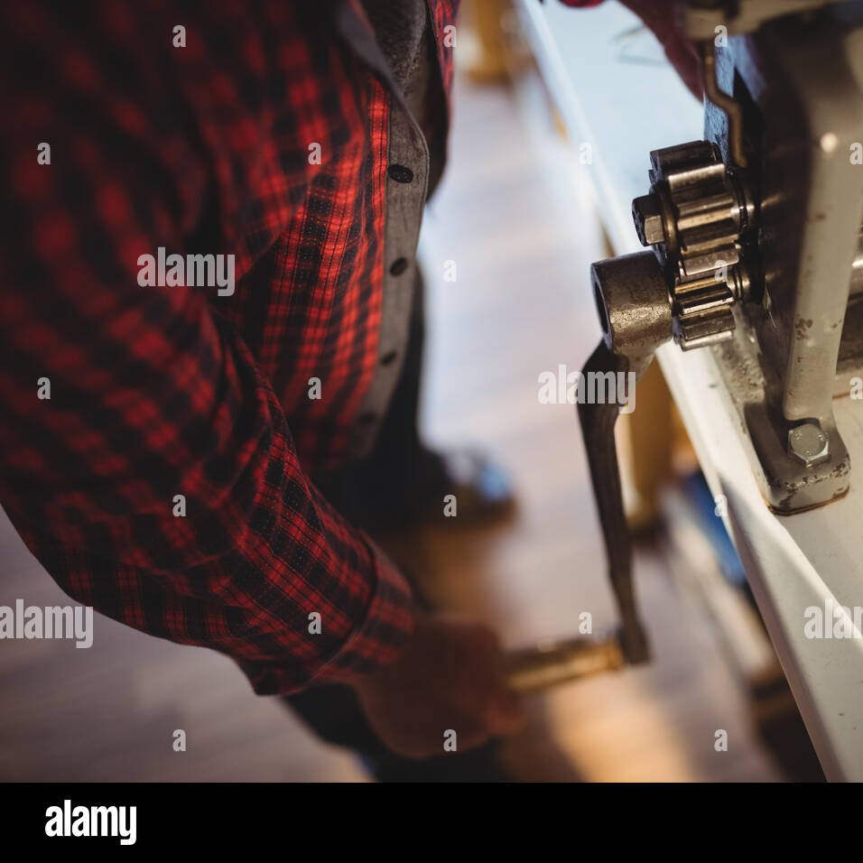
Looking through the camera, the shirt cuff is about 34in away.
